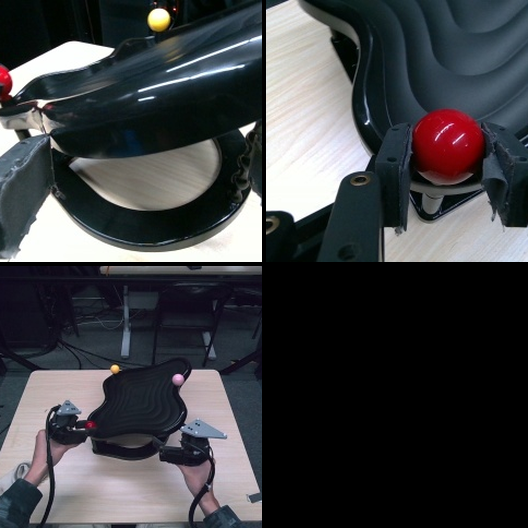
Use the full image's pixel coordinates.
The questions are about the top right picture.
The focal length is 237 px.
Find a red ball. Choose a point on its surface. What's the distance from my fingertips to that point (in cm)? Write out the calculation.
Where the fingertips would meet: pixel (446, 144), depth ≈ 11.2 cm
Red ball: pixel (447, 144), depth ≈ 9.1 cm
Ahead = object depth - fingertip depth = 9.1 - 11.2 = -2.1 cm
Right of the fingertips ≈ -0.2 cm
Down from the fingertips ≈ -0.1 cm
Total distance = √(ahead² + right² + down²) = √((-2.1)² + (-0.2)² + (-0.1)²) = 2.1 cm
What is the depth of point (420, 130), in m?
0.097
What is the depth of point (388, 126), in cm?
12.5
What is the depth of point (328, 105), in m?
0.274
